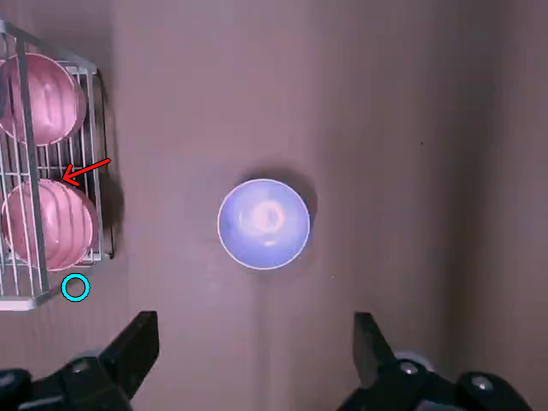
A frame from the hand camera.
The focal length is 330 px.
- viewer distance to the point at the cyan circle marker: 568 mm
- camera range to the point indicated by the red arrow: 530 mm
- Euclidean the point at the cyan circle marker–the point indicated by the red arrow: 188 mm
